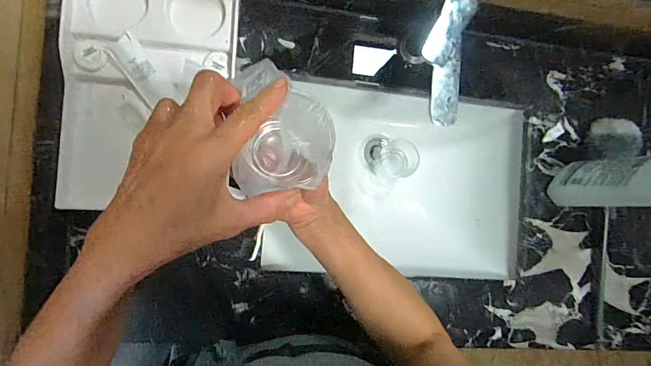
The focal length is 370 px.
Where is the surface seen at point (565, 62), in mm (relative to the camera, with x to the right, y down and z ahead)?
(400, -201, 610)

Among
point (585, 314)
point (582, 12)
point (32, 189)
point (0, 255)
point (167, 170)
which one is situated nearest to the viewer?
point (167, 170)

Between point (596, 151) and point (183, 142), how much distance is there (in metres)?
0.640

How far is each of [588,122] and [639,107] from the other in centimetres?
12.4

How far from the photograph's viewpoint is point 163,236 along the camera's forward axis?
0.757 ft

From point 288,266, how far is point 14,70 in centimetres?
41.5

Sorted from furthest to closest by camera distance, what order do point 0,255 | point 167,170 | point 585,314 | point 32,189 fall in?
point 585,314 → point 32,189 → point 0,255 → point 167,170

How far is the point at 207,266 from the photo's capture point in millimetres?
536

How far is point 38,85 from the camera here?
0.452m

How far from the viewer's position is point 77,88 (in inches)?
19.15

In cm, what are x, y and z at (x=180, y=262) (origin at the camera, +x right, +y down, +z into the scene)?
(-20.8, 11.5, 52.4)

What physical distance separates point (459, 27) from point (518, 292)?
428 millimetres

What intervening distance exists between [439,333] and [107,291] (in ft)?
1.115

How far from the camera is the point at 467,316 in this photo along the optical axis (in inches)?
23.25

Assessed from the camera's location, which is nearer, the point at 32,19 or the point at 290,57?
the point at 32,19

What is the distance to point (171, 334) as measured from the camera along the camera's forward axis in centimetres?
50.8

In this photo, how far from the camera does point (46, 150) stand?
1.521ft

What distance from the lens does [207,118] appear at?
0.246 meters

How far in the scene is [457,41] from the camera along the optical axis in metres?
0.454

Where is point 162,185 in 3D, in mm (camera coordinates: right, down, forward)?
(-103, 1, 230)

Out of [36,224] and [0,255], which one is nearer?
[0,255]

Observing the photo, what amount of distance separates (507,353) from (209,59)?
653mm

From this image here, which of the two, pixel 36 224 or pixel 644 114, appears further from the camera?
pixel 644 114
